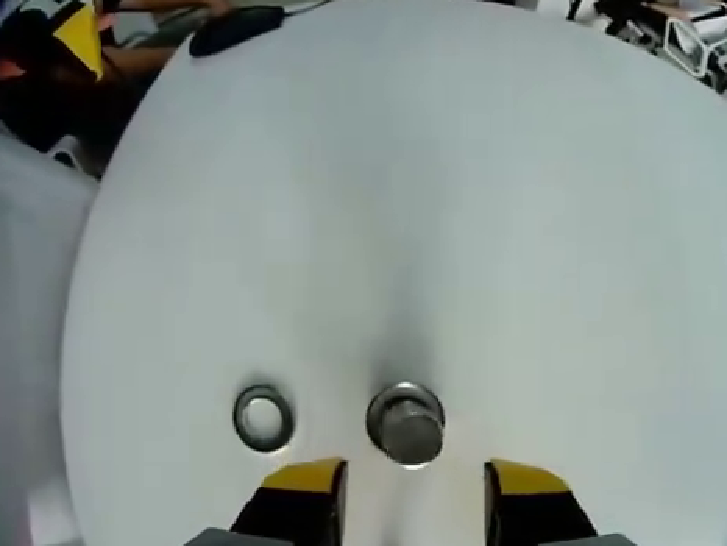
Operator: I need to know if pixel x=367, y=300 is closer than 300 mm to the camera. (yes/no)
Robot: yes
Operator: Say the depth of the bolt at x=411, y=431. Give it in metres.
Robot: 0.08
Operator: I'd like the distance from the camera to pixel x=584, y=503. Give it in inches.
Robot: 5
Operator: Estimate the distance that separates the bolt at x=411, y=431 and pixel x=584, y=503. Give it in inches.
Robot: 5
